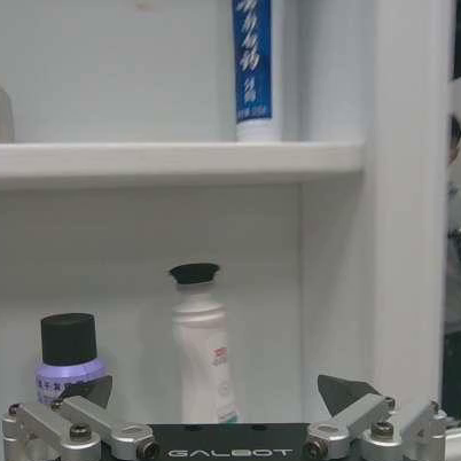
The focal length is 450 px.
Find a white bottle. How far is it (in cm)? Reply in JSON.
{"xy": [202, 344], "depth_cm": 31.7}
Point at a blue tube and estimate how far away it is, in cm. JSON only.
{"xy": [255, 68], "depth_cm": 32.5}
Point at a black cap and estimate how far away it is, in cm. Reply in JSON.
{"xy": [69, 353], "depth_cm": 28.6}
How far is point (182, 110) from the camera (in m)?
0.34
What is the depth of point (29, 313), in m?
0.34
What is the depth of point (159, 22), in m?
0.33
